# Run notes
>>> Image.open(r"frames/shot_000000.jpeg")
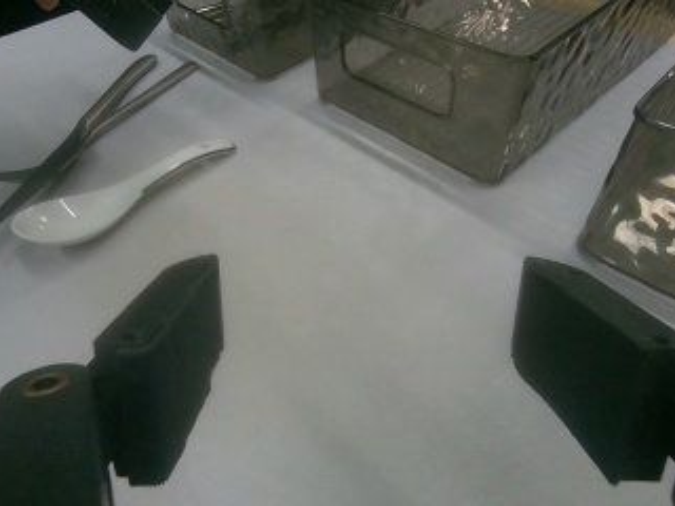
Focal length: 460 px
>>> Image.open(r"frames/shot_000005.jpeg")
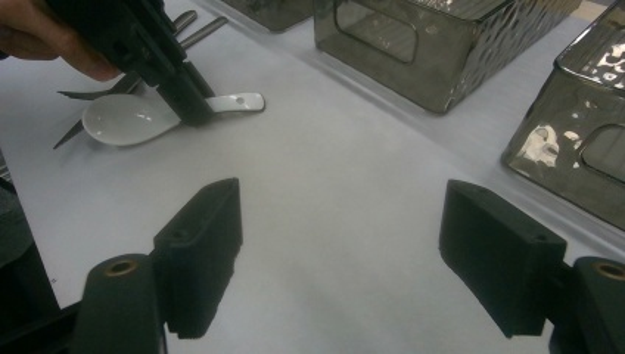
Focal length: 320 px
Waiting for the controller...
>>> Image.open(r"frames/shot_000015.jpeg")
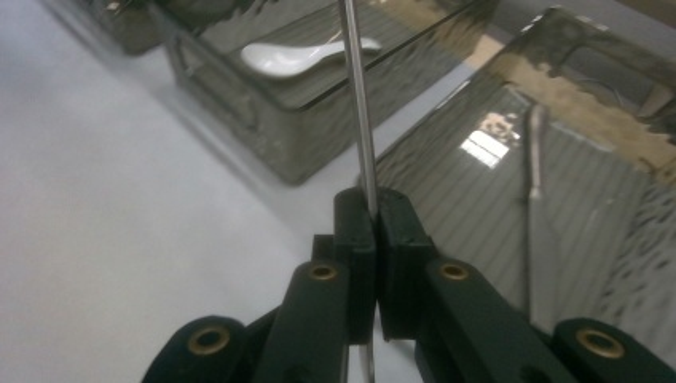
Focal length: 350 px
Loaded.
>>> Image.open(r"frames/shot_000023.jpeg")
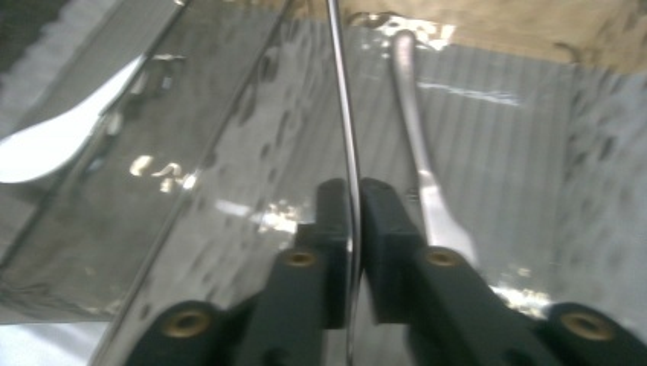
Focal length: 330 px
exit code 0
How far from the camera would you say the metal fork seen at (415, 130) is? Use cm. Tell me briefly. About 20 cm.
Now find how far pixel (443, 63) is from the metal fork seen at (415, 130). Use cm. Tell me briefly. Somewhere around 6 cm.
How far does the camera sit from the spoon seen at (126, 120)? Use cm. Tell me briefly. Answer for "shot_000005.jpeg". Roughly 25 cm.
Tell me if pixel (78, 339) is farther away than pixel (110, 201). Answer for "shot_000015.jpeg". no
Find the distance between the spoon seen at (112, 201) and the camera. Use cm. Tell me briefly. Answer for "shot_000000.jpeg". The spoon seen at (112, 201) sits about 26 cm away.
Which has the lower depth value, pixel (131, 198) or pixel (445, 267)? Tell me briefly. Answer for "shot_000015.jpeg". Pretty sure it's pixel (445, 267).
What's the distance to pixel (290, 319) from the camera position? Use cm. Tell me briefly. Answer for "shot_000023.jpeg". I'd estimate 5 cm.
